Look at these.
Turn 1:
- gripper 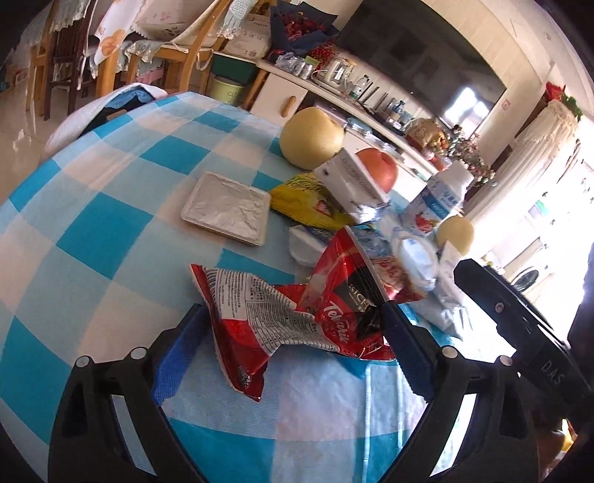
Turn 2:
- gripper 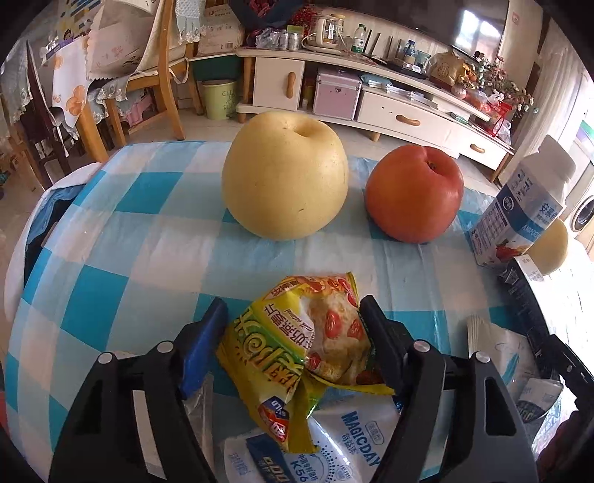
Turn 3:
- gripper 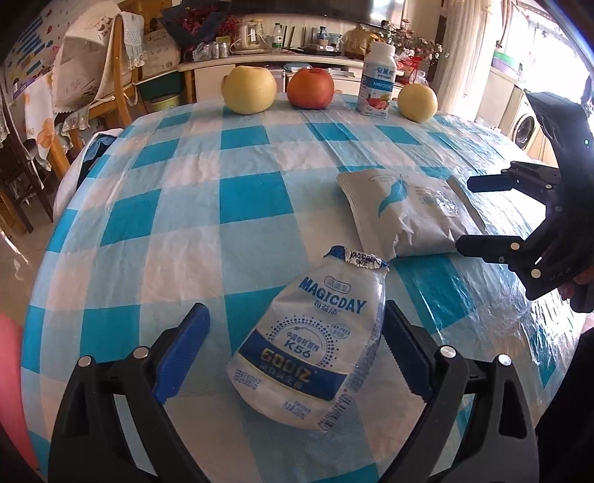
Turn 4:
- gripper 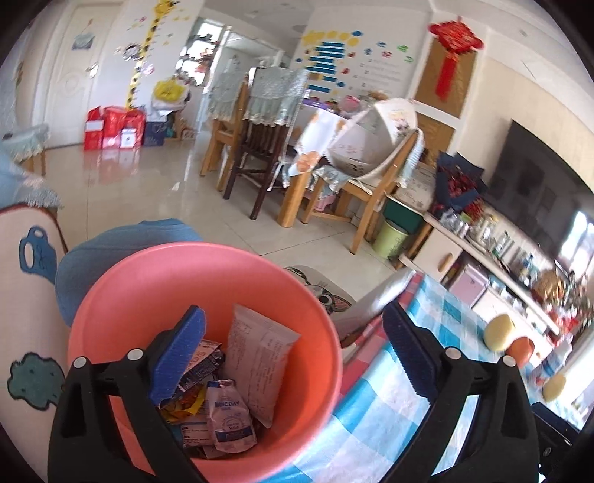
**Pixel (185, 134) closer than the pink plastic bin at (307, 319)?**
no

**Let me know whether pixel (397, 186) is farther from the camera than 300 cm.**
no

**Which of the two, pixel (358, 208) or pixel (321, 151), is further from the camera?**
pixel (358, 208)

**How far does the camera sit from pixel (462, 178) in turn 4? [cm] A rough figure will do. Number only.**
118

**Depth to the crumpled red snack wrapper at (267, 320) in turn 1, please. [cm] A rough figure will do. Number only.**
11

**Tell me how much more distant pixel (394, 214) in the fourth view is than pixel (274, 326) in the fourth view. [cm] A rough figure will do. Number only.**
128

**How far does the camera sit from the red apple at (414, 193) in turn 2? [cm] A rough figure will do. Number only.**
13

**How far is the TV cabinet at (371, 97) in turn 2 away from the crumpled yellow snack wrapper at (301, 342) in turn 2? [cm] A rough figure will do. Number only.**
120

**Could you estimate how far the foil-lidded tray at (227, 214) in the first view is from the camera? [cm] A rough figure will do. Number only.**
16

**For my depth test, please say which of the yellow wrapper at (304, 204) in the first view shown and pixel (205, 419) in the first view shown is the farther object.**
yellow wrapper at (304, 204) in the first view shown

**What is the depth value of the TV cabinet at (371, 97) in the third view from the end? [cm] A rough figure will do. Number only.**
92

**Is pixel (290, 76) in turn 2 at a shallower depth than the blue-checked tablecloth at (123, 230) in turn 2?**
no

